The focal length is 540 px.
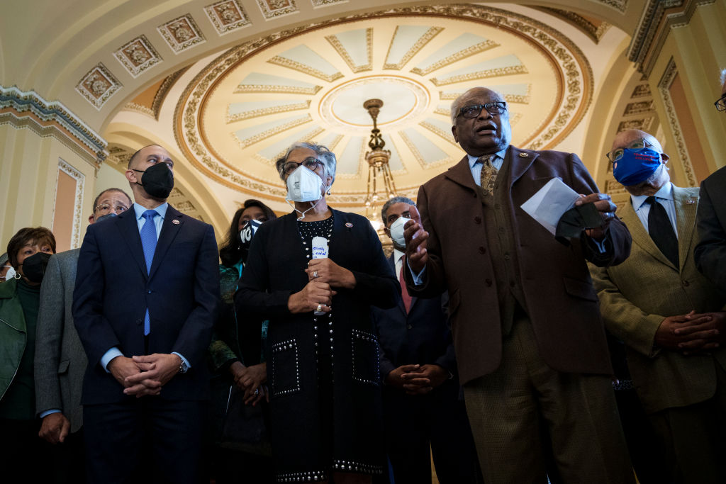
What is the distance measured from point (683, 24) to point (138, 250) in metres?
4.75

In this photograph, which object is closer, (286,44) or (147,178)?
(147,178)

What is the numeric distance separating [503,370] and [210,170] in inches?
341

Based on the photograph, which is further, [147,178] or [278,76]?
[278,76]

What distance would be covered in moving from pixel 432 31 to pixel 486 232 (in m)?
5.94

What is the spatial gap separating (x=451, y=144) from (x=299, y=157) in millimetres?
7741

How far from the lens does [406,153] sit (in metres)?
9.98

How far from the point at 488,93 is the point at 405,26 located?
542cm

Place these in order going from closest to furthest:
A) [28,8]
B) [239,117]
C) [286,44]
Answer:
[28,8], [286,44], [239,117]

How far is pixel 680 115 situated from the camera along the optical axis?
4699mm

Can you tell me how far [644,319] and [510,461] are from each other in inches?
35.3

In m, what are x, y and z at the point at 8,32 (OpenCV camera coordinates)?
(-3.37, -1.99, 5.17)

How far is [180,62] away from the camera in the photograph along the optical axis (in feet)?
19.7

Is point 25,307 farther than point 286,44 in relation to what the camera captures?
No

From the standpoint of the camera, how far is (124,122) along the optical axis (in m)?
7.58

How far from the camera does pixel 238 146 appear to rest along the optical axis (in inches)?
361

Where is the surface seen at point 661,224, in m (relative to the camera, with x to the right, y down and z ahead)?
(1.24, -0.07, 2.25)

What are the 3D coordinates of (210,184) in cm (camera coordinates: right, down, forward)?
(-275, -103, 976)

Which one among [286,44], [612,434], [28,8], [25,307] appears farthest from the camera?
[286,44]

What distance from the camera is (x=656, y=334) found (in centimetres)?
202

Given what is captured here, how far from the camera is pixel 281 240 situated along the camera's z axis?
7.08 feet

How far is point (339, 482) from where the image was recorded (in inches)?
71.4

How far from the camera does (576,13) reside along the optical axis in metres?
6.05
